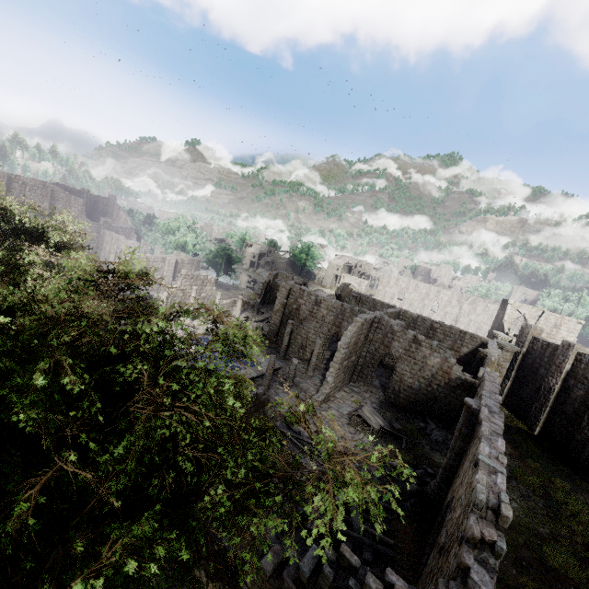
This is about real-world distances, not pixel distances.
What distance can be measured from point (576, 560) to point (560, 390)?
15.0 meters

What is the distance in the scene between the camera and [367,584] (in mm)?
6887

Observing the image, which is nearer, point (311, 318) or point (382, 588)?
point (382, 588)

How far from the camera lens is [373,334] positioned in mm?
26672

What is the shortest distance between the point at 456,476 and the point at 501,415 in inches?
136

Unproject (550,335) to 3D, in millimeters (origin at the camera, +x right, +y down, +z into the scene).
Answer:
(29536, 4719, 33938)

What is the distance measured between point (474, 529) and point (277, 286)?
128 feet

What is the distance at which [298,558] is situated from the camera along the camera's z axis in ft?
29.3

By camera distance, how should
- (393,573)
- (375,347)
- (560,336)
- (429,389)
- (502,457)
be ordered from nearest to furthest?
(393,573) < (502,457) < (429,389) < (375,347) < (560,336)

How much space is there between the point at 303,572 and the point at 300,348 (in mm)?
23513

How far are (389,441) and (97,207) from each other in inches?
2653

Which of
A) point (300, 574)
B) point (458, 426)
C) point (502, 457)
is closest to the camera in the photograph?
point (300, 574)

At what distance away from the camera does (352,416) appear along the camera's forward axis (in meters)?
22.5

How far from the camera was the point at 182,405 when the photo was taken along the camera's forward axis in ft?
16.8

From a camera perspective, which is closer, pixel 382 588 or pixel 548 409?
pixel 382 588

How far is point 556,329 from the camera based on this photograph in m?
33.7

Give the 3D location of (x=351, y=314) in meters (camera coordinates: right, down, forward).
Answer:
(5.41, 1.89, 28.17)

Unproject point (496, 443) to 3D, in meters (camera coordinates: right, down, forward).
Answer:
(7.29, 5.36, 10.62)

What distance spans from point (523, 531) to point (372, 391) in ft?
43.2

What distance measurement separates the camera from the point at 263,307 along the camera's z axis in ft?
142

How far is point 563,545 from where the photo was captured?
14.9 metres

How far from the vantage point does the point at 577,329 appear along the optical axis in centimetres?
3328

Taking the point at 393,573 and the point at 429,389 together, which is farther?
the point at 429,389
